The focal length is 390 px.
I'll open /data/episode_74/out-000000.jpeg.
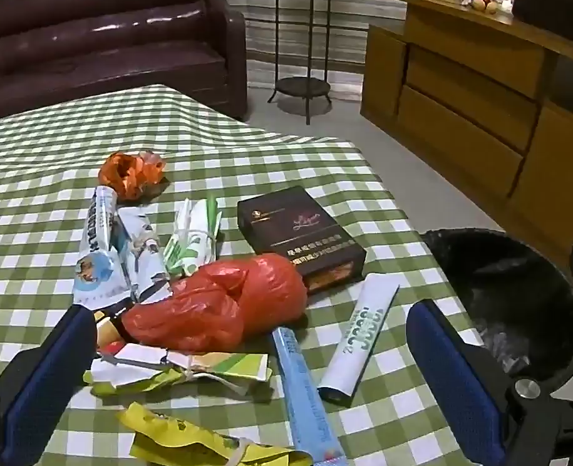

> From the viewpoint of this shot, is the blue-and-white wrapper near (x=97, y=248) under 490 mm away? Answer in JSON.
{"answer": true}
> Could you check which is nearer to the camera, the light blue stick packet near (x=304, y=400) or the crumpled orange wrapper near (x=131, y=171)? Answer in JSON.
{"answer": "light blue stick packet"}
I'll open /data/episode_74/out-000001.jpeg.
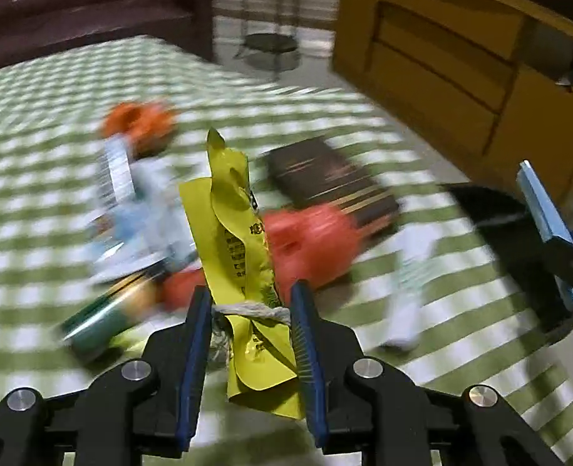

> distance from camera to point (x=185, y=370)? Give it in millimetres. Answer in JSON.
{"answer_mm": 82}
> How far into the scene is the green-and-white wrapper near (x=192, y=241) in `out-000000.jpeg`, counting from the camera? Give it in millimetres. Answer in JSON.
{"answer_mm": 241}
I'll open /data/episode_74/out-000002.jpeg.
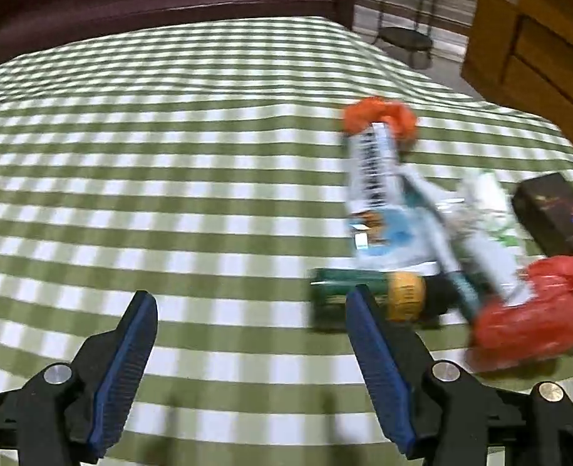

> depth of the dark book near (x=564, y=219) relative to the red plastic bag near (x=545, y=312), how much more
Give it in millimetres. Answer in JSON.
{"answer_mm": 59}
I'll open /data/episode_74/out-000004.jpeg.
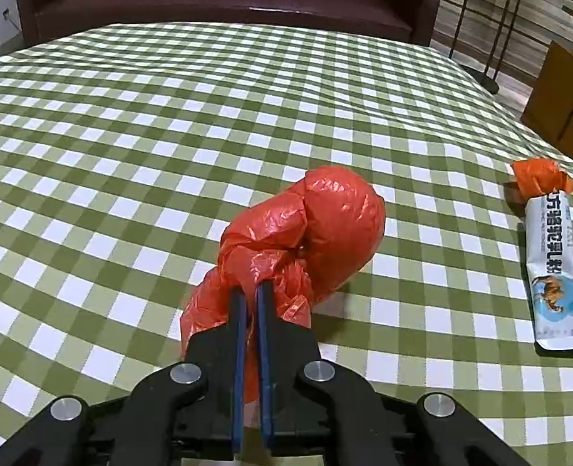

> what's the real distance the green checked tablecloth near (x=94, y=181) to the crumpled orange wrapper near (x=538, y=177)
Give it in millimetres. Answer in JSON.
{"answer_mm": 288}
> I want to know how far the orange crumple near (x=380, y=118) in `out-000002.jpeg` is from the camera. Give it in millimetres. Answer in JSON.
{"answer_mm": 249}
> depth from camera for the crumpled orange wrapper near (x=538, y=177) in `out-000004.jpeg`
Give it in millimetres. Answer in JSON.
{"answer_mm": 220}
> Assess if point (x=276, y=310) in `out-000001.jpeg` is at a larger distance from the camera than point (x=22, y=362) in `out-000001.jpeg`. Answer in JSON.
{"answer": false}
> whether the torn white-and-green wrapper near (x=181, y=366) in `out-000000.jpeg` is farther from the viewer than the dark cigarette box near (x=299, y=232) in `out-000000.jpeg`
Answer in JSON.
{"answer": false}
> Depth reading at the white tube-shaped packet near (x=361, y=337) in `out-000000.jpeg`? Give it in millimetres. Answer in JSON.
{"answer_mm": 208}
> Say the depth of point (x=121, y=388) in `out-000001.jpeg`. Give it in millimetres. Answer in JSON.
{"answer_mm": 70}
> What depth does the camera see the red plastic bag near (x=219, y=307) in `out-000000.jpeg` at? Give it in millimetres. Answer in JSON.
{"answer_mm": 192}
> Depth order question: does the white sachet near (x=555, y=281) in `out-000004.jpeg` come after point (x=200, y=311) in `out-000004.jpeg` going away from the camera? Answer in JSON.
{"answer": true}
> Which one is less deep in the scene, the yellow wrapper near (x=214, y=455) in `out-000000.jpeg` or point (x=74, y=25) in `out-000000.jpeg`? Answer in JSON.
{"answer": "yellow wrapper near (x=214, y=455) in `out-000000.jpeg`"}
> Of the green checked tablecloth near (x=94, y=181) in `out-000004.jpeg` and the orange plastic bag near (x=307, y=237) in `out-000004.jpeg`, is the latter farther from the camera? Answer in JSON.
{"answer": false}
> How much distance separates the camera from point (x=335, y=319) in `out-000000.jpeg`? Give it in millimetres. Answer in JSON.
{"answer_mm": 232}
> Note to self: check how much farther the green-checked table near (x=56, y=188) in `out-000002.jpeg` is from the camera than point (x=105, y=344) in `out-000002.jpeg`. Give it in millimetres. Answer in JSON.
{"answer_mm": 145}
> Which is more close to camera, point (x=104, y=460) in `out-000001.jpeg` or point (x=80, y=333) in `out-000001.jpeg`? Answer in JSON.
{"answer": "point (x=104, y=460) in `out-000001.jpeg`"}
